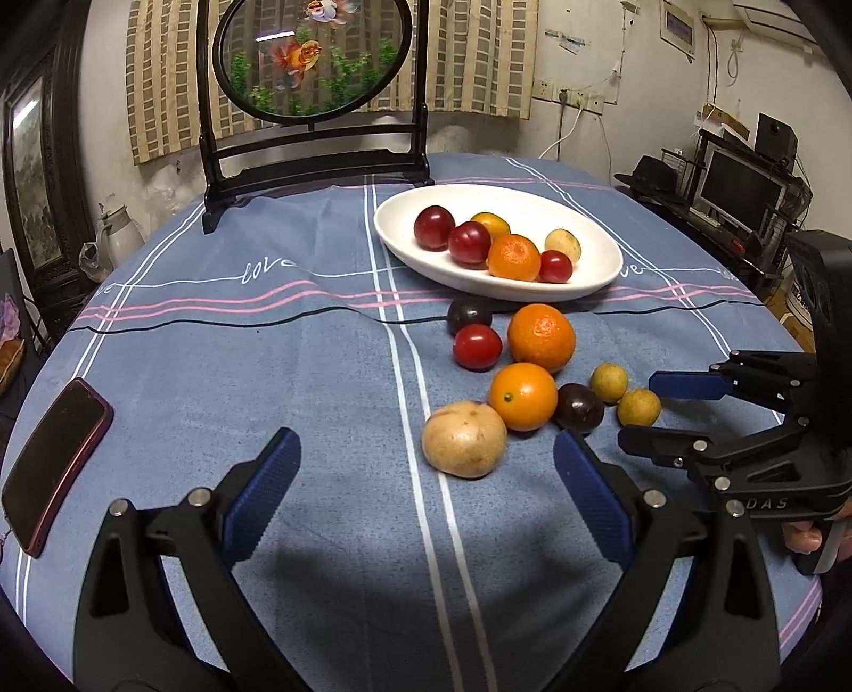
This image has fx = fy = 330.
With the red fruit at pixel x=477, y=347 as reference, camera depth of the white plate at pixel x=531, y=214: farther.
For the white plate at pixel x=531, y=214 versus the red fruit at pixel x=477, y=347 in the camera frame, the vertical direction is up.
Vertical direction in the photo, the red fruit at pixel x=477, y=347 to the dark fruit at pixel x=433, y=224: up.
